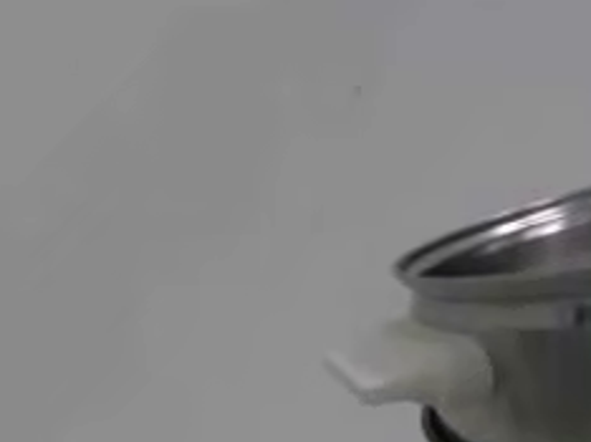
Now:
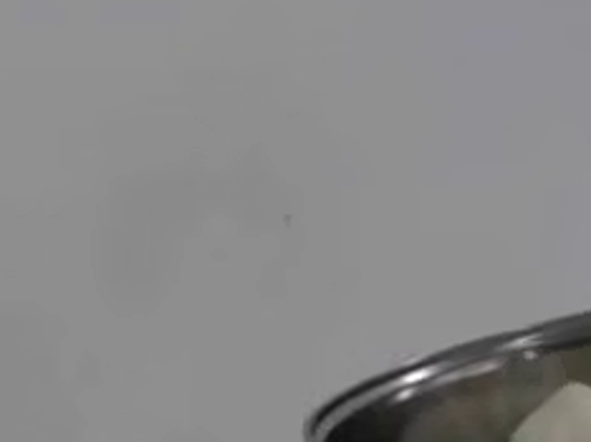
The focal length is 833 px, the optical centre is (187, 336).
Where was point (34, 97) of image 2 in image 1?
out of view
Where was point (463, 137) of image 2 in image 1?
out of view
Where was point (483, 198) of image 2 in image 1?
[574, 60]
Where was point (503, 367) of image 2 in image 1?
out of view
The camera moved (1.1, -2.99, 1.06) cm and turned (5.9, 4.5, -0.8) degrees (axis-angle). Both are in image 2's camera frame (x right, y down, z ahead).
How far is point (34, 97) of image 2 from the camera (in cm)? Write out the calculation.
Match in image 1: out of view, so can't triangulate
Depth by eye ≈ 62.6 cm
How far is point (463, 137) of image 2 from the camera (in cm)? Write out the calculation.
Match in image 1: out of view, so can't triangulate
Depth by eye ≈ 64.4 cm
